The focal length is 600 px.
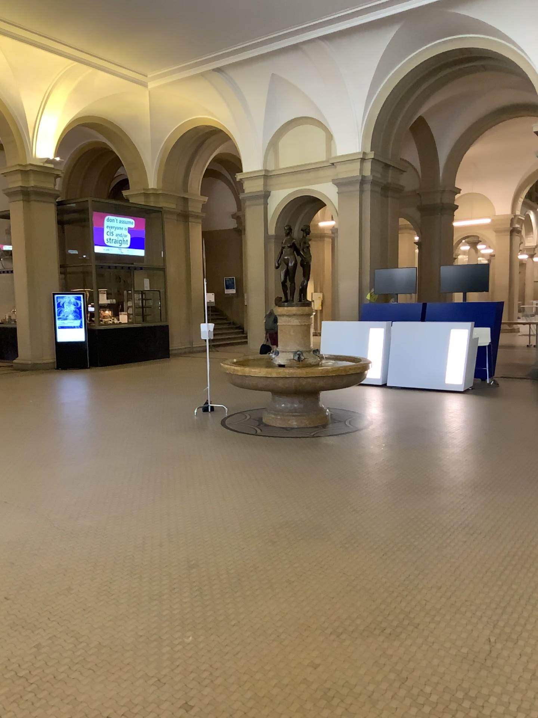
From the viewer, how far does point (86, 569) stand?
353 cm

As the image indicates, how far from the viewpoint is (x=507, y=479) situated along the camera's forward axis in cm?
496

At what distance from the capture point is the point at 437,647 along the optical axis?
8.84 feet

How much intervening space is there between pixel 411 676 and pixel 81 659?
145 centimetres

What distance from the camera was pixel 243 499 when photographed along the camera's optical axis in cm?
470

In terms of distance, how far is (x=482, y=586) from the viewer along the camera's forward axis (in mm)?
3246

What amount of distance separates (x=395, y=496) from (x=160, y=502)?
6.05 feet

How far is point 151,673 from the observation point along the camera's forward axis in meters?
2.55

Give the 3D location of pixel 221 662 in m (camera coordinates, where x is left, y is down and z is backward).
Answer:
(0.20, 1.37, -2.62)

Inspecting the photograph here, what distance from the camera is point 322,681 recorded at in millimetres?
2482

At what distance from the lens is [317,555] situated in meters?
3.68

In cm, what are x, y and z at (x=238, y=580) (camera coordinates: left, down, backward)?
(17, 130, -337)

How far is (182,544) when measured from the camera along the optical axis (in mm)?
3875

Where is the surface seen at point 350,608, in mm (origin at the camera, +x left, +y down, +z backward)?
(-421, 1315, -3043)
